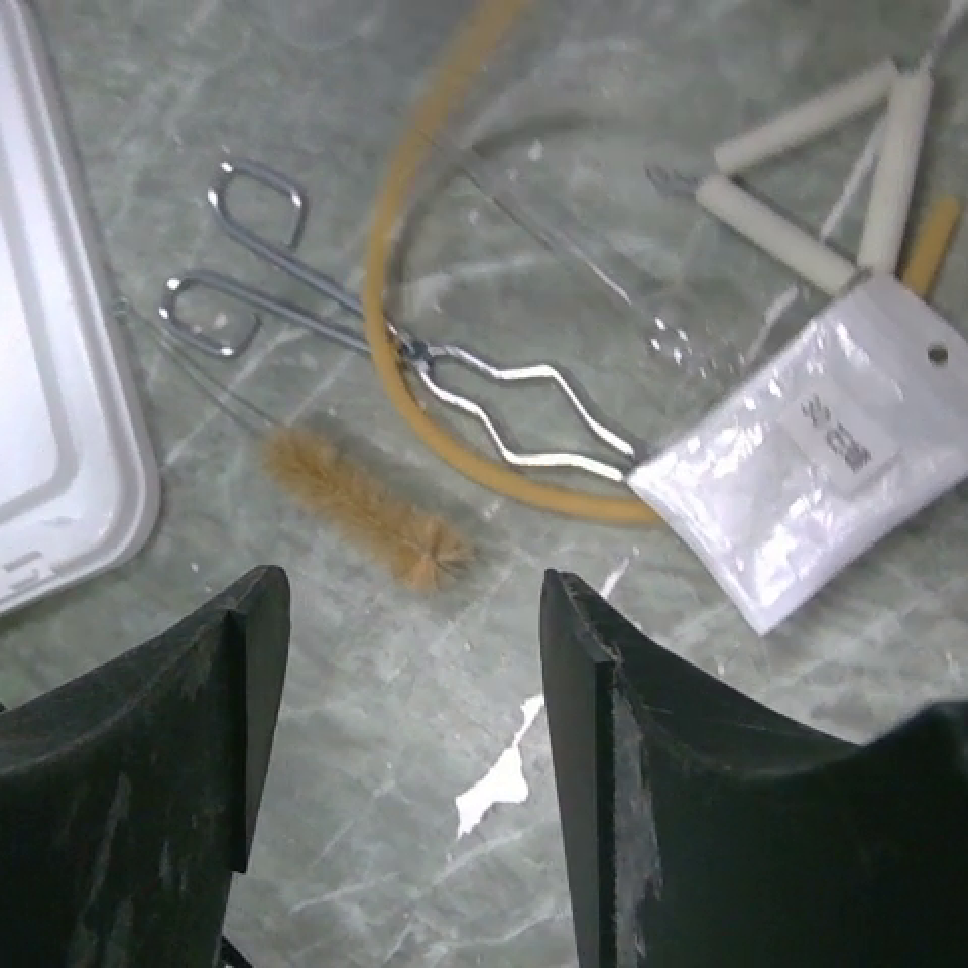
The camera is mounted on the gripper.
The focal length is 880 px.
> am i left of the brush
no
> Project the fingertip-to-brush vector onto the approach axis: how long is it? Report lengths in centimetres. A rough figure will do.
The brush: 11 centimeters.
